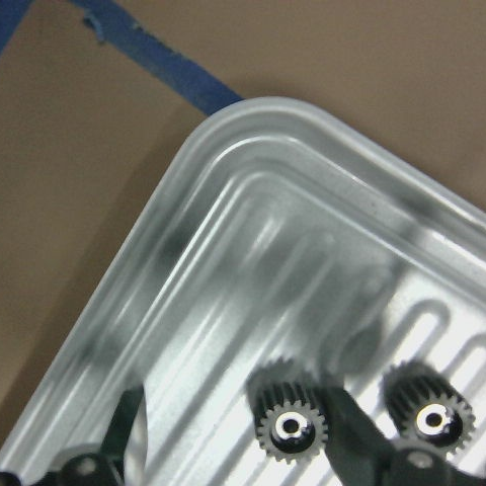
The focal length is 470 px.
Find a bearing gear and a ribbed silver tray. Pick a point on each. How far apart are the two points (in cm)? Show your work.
Bearing gear: at (291, 422), depth ≈ 14.1 cm
Ribbed silver tray: at (286, 240), depth ≈ 14.0 cm
Gap across the image ≈ 5.5 cm
Depth gap = 14.1 - 14.0 = 0.1 cm
Straight-line distance = √(gap across the image² + depth gap²) = √(5.5² + 0.1²) = 5.5 cm
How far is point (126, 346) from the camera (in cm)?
14.6
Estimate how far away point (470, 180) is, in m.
0.137
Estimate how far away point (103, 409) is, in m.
0.149
